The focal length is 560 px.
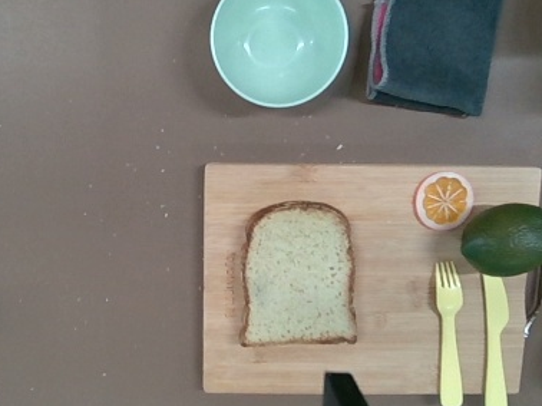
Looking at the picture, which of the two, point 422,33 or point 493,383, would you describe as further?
point 493,383

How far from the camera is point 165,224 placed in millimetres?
551

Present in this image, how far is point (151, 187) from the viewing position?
21.35 inches

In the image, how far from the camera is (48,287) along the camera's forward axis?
549mm

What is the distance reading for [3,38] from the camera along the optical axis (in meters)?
0.50

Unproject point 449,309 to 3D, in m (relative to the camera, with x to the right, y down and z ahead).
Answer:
(0.174, 0.104, 0.577)

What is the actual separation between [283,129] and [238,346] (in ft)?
0.73

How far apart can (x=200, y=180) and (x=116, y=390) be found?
0.795 feet

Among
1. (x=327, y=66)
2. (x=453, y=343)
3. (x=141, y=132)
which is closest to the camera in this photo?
(x=327, y=66)

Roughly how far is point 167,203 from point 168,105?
96 mm

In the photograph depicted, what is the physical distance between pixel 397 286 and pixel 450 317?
0.06 m

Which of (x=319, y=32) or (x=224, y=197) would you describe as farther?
(x=224, y=197)

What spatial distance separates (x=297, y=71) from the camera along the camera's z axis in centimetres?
51.6

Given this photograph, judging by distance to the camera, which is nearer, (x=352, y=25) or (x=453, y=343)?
(x=352, y=25)

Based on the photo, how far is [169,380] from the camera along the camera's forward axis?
58.2cm

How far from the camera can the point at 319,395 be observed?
60.3cm

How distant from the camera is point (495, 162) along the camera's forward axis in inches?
22.70

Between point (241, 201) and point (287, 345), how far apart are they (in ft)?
0.51

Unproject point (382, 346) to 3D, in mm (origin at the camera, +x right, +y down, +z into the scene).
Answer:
(111, 146, 588)

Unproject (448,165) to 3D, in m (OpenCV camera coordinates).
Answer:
(0.171, -0.037, 0.568)

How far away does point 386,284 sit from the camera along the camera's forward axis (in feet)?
1.89

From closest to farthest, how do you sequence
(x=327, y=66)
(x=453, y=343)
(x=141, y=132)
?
(x=327, y=66)
(x=141, y=132)
(x=453, y=343)

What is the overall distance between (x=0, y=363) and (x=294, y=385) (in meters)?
0.31
